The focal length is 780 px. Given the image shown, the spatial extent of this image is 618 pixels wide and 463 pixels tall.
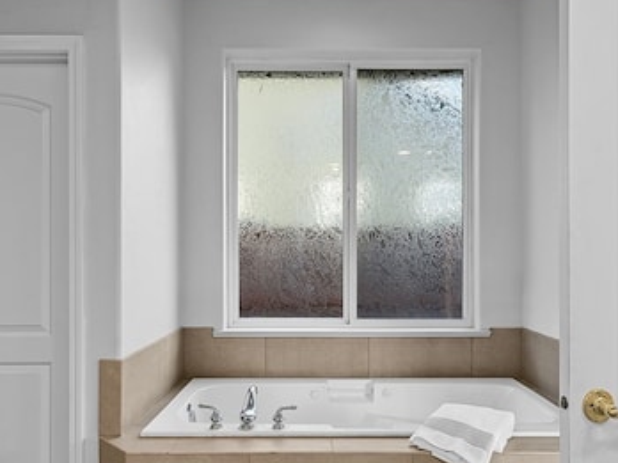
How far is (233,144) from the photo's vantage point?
13.8 ft

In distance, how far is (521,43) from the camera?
4.08m

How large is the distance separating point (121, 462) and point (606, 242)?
73.5 inches

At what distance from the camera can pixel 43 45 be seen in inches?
116

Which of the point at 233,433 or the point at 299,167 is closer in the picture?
the point at 233,433

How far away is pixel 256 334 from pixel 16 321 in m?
1.37

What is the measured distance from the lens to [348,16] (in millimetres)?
4103

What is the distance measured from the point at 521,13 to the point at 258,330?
7.05 ft

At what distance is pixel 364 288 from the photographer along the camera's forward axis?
4.18 m

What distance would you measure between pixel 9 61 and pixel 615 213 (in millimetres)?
2397

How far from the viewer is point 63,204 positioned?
3.01m

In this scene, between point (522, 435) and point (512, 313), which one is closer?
point (522, 435)

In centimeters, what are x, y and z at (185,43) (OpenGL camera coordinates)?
(-64, 98, -414)

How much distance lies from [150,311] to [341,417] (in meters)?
1.12

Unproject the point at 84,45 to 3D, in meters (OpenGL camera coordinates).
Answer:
(-0.84, 0.69, -2.95)

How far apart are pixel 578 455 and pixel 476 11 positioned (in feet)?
10.1

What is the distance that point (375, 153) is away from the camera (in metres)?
4.20

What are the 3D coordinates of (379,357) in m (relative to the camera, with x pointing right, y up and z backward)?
(0.37, -0.66, -4.02)

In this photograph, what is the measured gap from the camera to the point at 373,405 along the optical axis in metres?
3.81

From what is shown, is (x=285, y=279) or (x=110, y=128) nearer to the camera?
(x=110, y=128)

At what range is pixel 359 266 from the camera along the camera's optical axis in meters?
4.17
